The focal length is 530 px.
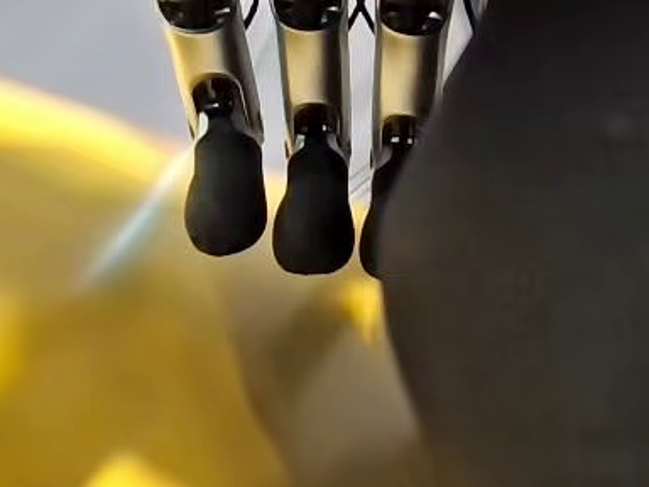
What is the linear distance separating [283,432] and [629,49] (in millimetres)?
140

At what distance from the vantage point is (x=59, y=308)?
0.605ft

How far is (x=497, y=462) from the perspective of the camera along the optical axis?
0.224 feet

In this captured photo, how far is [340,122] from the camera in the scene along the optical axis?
14.3 cm

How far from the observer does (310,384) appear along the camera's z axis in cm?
16.8

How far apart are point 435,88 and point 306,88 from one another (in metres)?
0.03

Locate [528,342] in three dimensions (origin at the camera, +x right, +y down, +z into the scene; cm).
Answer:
(2.4, 1.2, 6.2)

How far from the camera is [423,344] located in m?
0.08

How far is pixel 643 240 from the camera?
0.05 metres

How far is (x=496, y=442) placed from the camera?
6.8 cm

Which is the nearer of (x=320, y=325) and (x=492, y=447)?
(x=492, y=447)

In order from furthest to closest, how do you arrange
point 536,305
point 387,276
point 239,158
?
point 239,158 → point 387,276 → point 536,305

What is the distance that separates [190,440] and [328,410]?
0.04m

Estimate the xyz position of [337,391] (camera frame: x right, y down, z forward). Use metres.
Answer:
(0.004, 0.046, 0.164)

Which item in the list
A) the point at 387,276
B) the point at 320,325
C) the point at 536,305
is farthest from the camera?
the point at 320,325

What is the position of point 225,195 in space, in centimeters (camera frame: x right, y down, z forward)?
(-2.3, -1.1, 12.6)

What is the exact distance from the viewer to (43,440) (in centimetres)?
15.6

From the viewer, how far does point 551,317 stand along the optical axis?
59 millimetres

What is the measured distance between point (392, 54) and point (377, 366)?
0.309ft

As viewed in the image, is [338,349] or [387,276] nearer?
[387,276]

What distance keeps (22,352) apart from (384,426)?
11.7 centimetres

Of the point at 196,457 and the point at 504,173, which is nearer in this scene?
the point at 504,173
